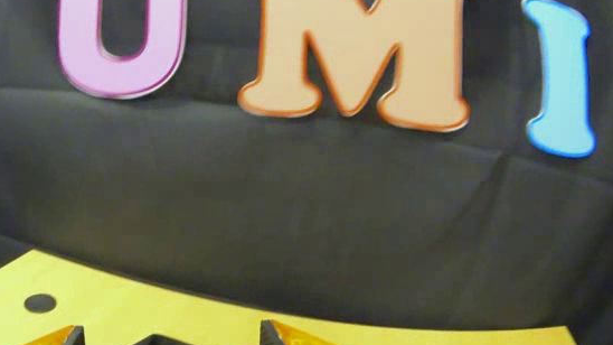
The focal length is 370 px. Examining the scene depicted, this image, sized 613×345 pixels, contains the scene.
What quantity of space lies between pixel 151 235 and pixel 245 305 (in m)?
0.211

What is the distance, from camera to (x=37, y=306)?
1.177 ft

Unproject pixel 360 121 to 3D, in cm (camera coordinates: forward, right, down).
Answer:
(53.6, 8.3, -8.4)

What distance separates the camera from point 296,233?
56.7 centimetres

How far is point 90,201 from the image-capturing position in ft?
1.812

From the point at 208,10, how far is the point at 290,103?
19.9 cm

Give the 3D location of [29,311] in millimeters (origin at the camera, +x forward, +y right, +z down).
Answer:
(340, -340, 205)

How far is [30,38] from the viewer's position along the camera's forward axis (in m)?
0.482

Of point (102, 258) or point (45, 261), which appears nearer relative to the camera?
point (45, 261)

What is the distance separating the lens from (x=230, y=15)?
1.638ft

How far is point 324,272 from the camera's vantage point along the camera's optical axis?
0.577 m

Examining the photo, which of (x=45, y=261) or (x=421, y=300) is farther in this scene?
(x=421, y=300)

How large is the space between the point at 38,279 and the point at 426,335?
0.624 meters

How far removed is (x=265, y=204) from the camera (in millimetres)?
559

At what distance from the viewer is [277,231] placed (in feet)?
1.859

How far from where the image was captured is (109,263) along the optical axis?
1.900 ft

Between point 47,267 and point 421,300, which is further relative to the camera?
point 421,300

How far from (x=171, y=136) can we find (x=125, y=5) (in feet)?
0.850

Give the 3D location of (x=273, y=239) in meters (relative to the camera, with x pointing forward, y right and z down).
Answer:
(0.569, -0.049, 0.116)

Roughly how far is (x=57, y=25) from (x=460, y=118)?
2.203 ft

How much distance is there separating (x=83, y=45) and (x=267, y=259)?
0.501 meters
